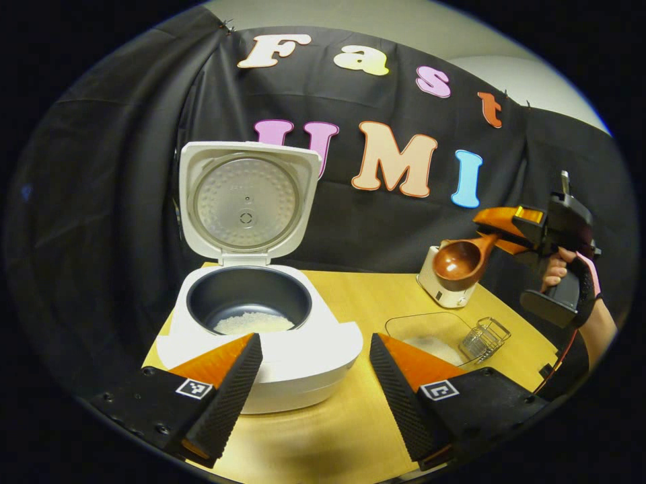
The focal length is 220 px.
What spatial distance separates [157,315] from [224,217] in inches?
24.82

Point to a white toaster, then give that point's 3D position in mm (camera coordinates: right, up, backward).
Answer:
(455, 297), at (414, -192, -555)

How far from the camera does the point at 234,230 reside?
0.36m

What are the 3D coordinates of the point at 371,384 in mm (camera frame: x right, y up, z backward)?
(91, -296, -305)

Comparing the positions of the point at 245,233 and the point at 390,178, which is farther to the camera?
the point at 390,178

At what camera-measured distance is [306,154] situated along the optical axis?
32.1cm

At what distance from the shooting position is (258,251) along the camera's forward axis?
15.93 inches

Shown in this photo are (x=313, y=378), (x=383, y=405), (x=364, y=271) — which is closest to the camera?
(x=313, y=378)

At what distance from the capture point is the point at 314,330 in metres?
0.21

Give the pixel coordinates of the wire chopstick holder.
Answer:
[484,337]

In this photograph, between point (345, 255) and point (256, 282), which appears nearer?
point (256, 282)

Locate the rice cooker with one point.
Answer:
(262, 349)

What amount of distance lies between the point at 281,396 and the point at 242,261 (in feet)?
0.95

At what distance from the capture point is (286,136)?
652 millimetres

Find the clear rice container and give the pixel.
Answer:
(426, 336)

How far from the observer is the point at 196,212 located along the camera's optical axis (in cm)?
31.5

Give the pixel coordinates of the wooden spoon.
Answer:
[460, 262]

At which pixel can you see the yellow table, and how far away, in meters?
[359,302], 0.580 meters

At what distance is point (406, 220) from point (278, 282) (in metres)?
0.59

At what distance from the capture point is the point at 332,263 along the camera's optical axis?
83.3cm

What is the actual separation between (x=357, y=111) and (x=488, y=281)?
0.97 meters

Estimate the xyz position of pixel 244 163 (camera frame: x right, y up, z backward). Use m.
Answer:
(-0.122, 0.140, -0.300)

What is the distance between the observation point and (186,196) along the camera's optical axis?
11.37 inches
